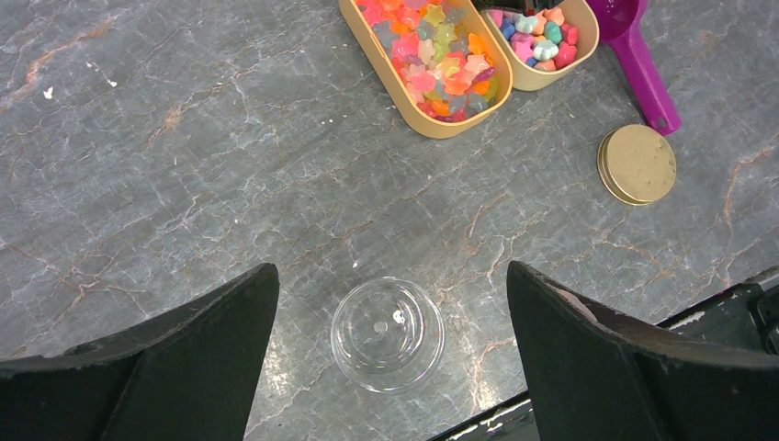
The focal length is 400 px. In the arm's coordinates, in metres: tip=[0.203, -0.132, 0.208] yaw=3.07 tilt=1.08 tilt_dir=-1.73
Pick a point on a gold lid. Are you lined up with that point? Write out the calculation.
Gold lid: at (637, 161)
Going straight down, the gripper lands at: (355, 286)
Gap right in the image ≈ 0.282 m
Gap up in the image ≈ 0.124 m
Image right, in the arm's axes = (cos(yaw), sin(yaw)) = (cos(3.07), sin(3.07)) = (-0.997, 0.072)
Image up, in the arm's axes = (-sin(yaw), cos(yaw)) = (-0.072, -0.997)
Move = gap right × image right + gap up × image up = 0.282 × (-0.997, 0.072) + 0.124 × (-0.072, -0.997) = (-0.290, -0.103) m
Goal = tip + move = (0.203, -0.132) + (-0.290, -0.103) = (-0.087, -0.235) m
Length of the move = √((-0.290)² + (-0.103)²) = 0.308 m
Lined up (within 0.02 m)? 0.308 ≥ 0.02, so no
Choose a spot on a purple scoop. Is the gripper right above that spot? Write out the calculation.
Purple scoop: at (645, 87)
Going straight down, the gripper lands at: (355, 286)
Gap right in the image ≈ 0.288 m
Gap up in the image ≈ 0.197 m
Image right, in the arm's axes = (cos(yaw), sin(yaw)) = (cos(3.07), sin(3.07)) = (-0.997, 0.072)
Image up, in the arm's axes = (-sin(yaw), cos(yaw)) = (-0.072, -0.997)
Move = gap right × image right + gap up × image up = 0.288 × (-0.997, 0.072) + 0.197 × (-0.072, -0.997) = (-0.301, -0.176) m
Goal = tip + move = (0.203, -0.132) + (-0.301, -0.176) = (-0.098, -0.308) m
Length of the move = √((-0.301)² + (-0.176)²) = 0.349 m
Lined up (within 0.02 m)? 0.349 ≥ 0.02, so no
